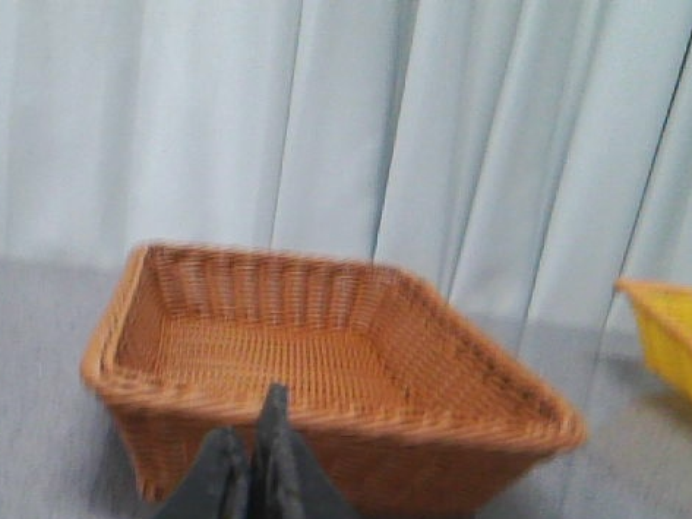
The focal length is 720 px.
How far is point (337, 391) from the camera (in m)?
0.501
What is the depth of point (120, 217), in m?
0.776
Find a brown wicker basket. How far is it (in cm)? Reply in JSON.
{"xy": [423, 420], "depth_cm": 31.8}
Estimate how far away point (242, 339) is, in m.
0.585
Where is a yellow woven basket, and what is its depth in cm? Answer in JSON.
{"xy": [666, 354], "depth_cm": 59.0}
